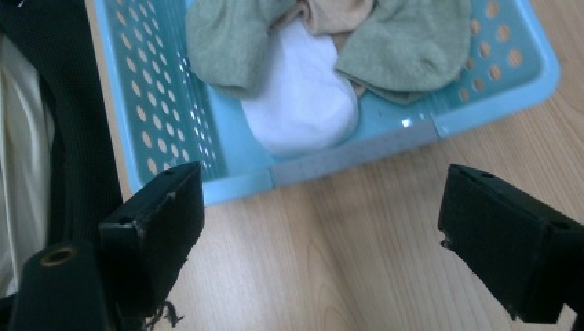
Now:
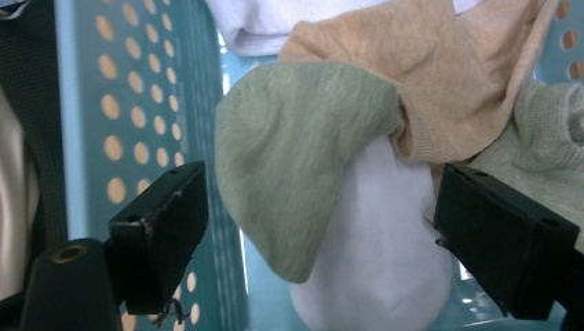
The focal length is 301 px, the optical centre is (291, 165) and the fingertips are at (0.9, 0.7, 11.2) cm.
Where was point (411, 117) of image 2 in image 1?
[310, 2]
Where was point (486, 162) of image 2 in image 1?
[364, 25]
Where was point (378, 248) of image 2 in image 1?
[303, 87]
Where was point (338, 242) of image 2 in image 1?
[276, 85]
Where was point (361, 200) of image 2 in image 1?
[288, 59]
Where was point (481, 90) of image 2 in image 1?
out of view
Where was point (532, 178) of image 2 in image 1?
[389, 26]
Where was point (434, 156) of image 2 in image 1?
[330, 27]
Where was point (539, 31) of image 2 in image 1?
out of view
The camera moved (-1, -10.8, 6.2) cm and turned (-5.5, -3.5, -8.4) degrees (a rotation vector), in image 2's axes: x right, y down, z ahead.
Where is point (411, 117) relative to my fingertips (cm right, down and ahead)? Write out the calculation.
Same point in image 1: (310, 2)
Lens distortion: small
Without the rotation = (310, 2) rotated by (5.5, 3.5, 8.4) degrees = (358, -33)
Shift in y = -33 - 117 = -150 px
Pixels from centre = -33 - 165 = -198 px
Depth = (focal length * move down - pixels from centre * move ahead) / shift = (301 * (-10.8) - (-198) * 6.2) / (-150) = (-3250.8 - (-1227.6)) / (-150) = -2023.2 / (-150) = 13.5 cm
Right of the camera = (x - centre x) * depth / focal length = (411 - 291) * 13.5 / 301 = 5.4 cm
Down from the camera = (y - centre y) * depth / focal length = (117 - 165) * 13.5 / 301 = -2.2 cm
Offset = (right, down, depth) - fingertips = (5.4, -2.2, 13.5) - (0.9, 0.7, 11.2) = (4.5, -2.9, 2.3) cm
If I closed now, would that point be between the fingertips? no
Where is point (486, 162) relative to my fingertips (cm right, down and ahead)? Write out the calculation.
Same point in image 1: (364, 25)
Lens distortion: small
Without the rotation = (364, 25) rotated by (5.5, 3.5, 8.4) degrees = (411, 0)
Shift in y = 0 - 162 = -162 px
Pixels from centre = 0 - 165 = -165 px
Depth = (focal length * move down - pixels from centre * move ahead) / shift = (301 * (-10.8) - (-165) * 6.2) / (-162) = (-3250.8 - (-1023)) / (-162) = -2227.8 / (-162) = 13.8 cm
Right of the camera ~ 9.1 cm
Down from the camera ~ -0.1 cm
Offset = (right, down, depth) - fingertips = (9.1, -0.1, 13.8) - (0.9, 0.7, 11.2) = (8.2, -0.8, 2.6) cm
If I closed now, would that point be between the fingertips? no
